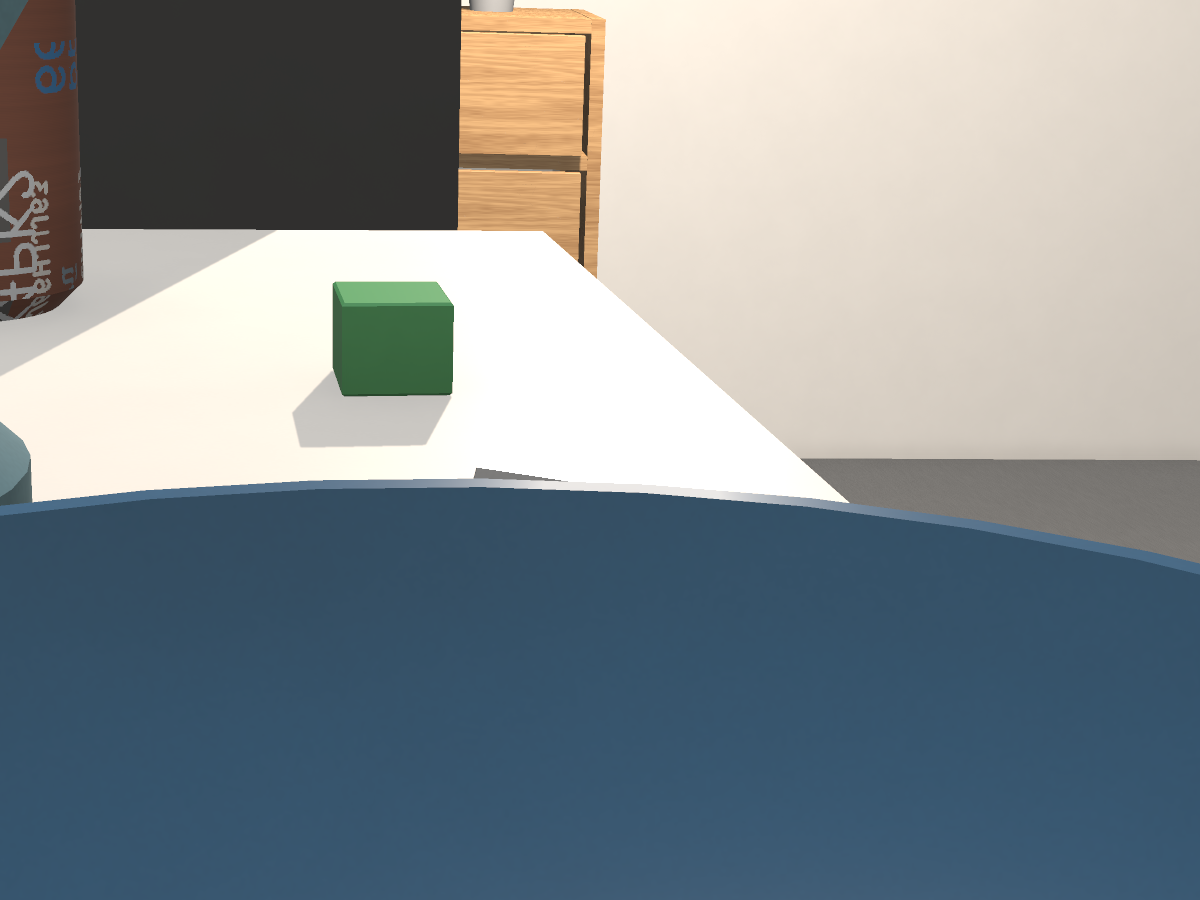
Let me know the depth of the surface at (x=261, y=386).

42.2 centimeters

How far is the block located at (x=392, y=338) from where the picture was taken?

41.4 centimeters

In this picture, how far from the camera is the surface at (x=100, y=571)?

17.8 centimeters

From where this photo was taken, how far away is the surface at (x=691, y=593)?

18.7 centimeters

